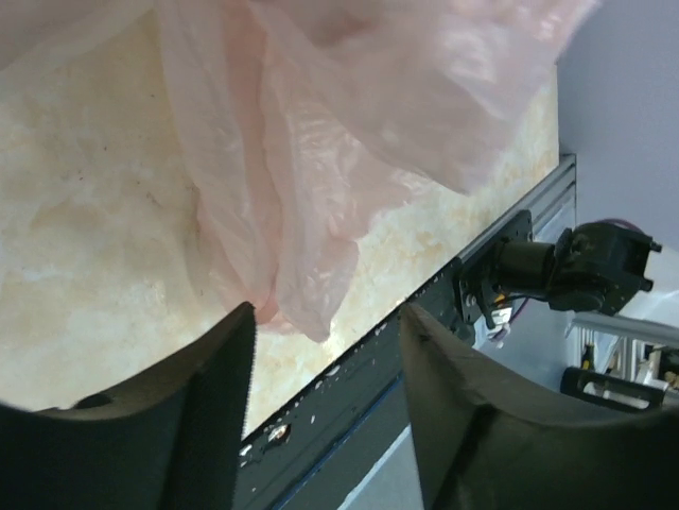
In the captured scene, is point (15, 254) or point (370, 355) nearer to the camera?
point (15, 254)

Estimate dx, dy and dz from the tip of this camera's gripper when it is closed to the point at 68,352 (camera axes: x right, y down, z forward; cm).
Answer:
(-12.6, 2.7, 6.5)

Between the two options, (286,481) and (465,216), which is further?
(465,216)

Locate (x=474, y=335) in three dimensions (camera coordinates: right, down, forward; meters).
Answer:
(0.157, 0.093, 0.536)

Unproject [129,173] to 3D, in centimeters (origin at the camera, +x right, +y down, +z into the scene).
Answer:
(-10.5, -4.1, 22.6)

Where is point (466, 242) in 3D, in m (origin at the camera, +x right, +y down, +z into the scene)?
(0.138, -0.013, 0.506)

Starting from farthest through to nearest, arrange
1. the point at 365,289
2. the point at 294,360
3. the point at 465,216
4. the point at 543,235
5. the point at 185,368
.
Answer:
1. the point at 543,235
2. the point at 465,216
3. the point at 365,289
4. the point at 294,360
5. the point at 185,368

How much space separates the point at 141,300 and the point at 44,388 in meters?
0.059

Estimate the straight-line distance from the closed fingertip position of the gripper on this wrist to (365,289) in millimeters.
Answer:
235

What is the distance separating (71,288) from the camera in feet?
0.696

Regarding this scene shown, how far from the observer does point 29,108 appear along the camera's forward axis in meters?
0.191

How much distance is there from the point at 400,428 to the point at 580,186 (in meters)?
0.547

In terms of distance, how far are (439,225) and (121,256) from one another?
1.030 ft

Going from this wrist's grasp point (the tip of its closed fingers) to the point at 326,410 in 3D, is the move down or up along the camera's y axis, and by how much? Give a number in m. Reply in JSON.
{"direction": "down", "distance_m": 0.103}

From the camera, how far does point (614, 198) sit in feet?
2.424

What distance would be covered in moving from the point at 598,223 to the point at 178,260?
16.43 inches

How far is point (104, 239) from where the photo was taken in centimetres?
22.1

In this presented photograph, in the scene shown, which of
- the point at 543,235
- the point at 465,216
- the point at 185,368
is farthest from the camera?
the point at 543,235

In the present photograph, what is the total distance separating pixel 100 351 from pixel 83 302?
2.7cm

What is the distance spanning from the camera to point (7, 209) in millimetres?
189

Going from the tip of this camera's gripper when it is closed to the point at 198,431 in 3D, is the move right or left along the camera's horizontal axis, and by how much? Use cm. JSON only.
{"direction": "left", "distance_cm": 2.1}

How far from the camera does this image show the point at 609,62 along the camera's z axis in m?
0.663

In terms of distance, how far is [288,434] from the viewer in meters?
0.332

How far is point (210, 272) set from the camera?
26.9cm

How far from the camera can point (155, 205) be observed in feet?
0.783

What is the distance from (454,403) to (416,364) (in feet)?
0.108

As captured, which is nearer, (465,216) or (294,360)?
(294,360)
